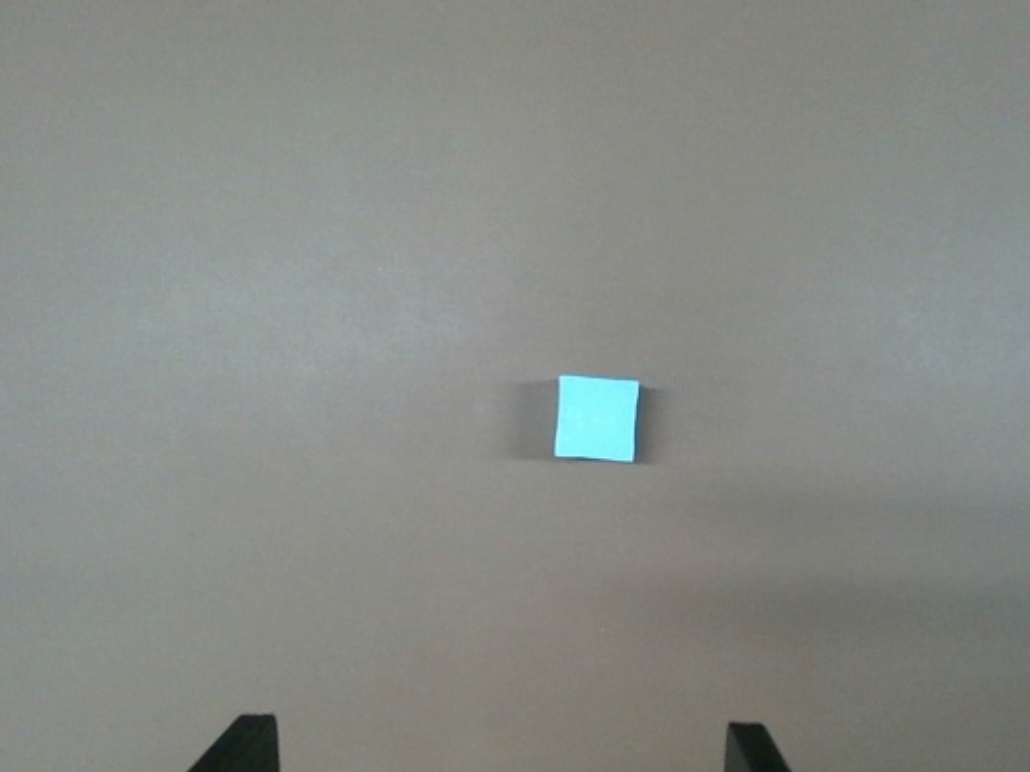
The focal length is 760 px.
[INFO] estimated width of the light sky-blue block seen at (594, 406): 0.057 metres
